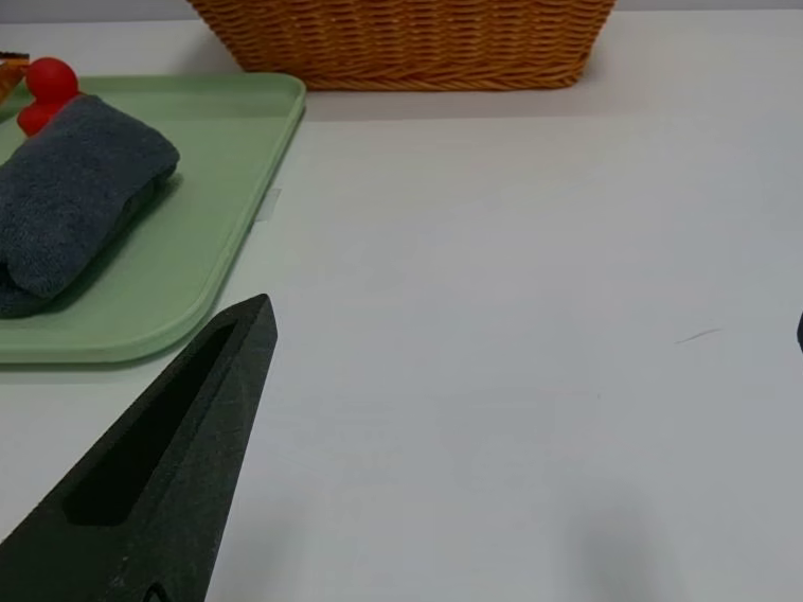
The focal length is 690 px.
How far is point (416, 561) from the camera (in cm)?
19.9
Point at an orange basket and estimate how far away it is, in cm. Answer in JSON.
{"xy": [359, 24], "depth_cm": 40.9}
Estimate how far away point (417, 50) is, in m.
0.426
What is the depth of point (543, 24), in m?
0.407
